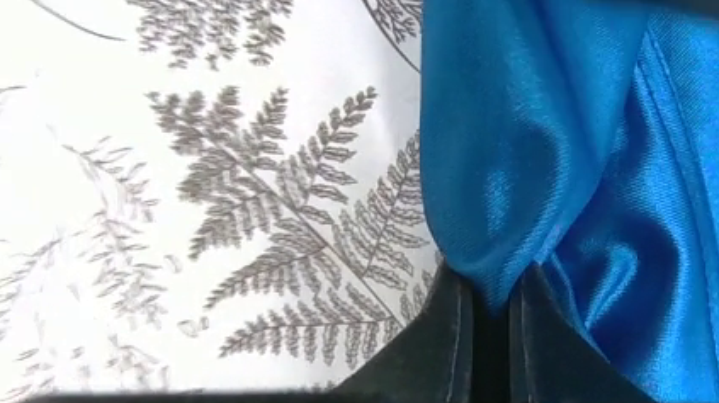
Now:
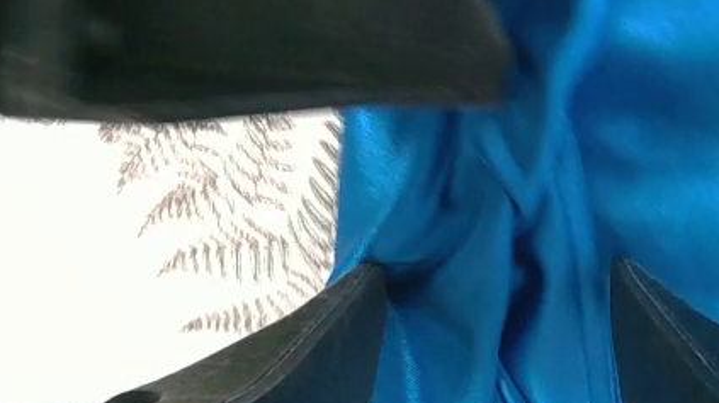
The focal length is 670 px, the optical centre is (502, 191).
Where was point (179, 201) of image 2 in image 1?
[270, 268]
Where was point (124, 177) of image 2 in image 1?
[206, 237]
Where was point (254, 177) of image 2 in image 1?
[369, 248]
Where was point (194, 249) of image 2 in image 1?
[279, 321]
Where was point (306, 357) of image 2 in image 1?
on the gripper
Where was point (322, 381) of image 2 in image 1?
on the gripper
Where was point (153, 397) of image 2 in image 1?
on the gripper
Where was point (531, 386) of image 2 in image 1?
out of view
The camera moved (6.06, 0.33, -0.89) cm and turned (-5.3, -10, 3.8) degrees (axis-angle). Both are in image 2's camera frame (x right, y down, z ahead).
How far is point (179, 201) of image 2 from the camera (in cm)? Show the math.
Same point in image 1: (270, 268)
Lens distortion: small
With the camera's turn undone = (270, 268) rotated by (5.3, 10, -3.8) degrees = (399, 214)
Parallax in x = 399 − 179 = 220 px
Pixels from centre = 399 − 502 = -103 px
Depth = (focal length × move right − pixels from centre × move ahead) ÷ parallax = (670 × 6.06 − (-103) × (-0.89)) ÷ 220 = (4060.2 − 91.67) ÷ 220 = 3968.53 ÷ 220 = 18.0 cm
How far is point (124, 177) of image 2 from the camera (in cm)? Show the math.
Same point in image 1: (206, 237)
Lens distortion: small
With the camera's turn undone = (206, 237) rotated by (5.3, 10, -3.8) degrees = (339, 189)
Parallax in x = 339 − 124 = 215 px
Pixels from centre = 339 − 502 = -163 px
Depth = (focal length × move right − pixels from centre × move ahead) ÷ parallax = (670 × 6.06 − (-163) × (-0.89)) ÷ 215 = (4060.2 − 145.07) ÷ 215 = 3915.13 ÷ 215 = 18.2 cm
